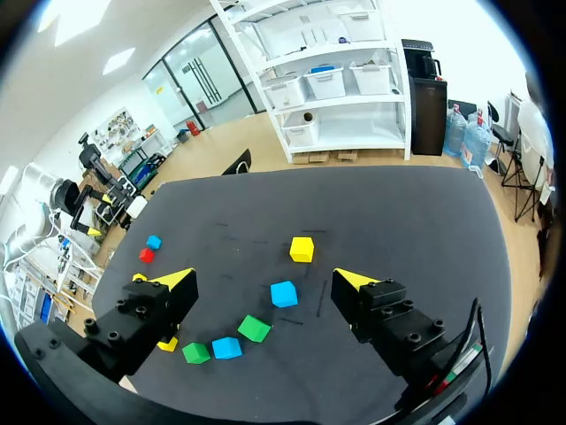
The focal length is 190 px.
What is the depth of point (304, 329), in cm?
21.8
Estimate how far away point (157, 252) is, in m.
0.457
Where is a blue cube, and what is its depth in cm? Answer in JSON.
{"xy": [284, 292], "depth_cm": 24.0}
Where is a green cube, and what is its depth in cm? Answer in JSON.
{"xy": [252, 328], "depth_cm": 21.7}
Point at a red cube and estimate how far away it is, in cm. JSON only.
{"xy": [146, 256], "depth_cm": 43.0}
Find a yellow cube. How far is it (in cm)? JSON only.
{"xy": [302, 251], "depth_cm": 27.5}
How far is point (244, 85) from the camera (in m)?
2.989
